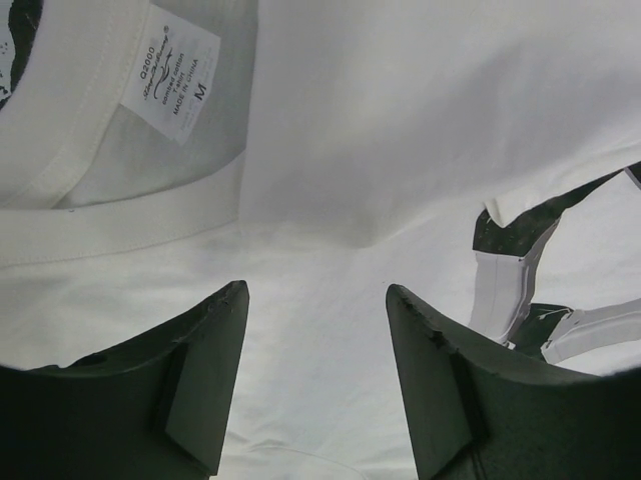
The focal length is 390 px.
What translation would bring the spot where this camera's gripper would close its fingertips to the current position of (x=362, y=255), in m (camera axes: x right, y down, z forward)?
(0.020, -0.014, 0.031)

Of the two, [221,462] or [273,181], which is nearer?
[273,181]

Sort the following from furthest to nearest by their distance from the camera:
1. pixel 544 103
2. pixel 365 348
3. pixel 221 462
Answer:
pixel 221 462 → pixel 365 348 → pixel 544 103

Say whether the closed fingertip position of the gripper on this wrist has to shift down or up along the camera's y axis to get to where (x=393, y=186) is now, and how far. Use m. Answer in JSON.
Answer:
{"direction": "up", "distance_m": 0.042}

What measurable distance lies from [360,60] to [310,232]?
70 millimetres

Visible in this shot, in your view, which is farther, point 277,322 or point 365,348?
point 365,348

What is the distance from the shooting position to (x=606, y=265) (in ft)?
0.72

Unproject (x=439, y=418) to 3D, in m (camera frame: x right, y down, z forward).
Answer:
(0.027, 0.040, 0.089)

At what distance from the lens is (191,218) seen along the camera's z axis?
152 mm

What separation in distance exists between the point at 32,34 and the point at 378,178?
123 mm

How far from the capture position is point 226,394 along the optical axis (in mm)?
121

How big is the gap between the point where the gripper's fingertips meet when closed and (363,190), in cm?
4.8

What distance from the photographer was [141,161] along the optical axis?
138 mm

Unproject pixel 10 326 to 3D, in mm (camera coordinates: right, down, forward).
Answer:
(-128, 34, 159)

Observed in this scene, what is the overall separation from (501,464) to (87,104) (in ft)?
0.47

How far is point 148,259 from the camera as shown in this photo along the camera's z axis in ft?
0.51

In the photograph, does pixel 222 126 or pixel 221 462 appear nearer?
pixel 222 126

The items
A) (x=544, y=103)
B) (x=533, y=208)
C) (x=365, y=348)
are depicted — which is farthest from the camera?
(x=365, y=348)

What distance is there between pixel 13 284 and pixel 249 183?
0.328 feet

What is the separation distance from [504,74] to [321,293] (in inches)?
4.73

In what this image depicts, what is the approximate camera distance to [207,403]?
10.2 cm

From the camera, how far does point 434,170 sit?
148 millimetres

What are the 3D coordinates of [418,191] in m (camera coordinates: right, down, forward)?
(0.037, -0.020, 0.149)

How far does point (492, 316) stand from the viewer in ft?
0.72

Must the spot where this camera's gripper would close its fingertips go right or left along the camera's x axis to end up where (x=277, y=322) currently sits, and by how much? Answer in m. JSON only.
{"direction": "left", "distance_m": 0.019}

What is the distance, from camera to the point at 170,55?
0.346 feet
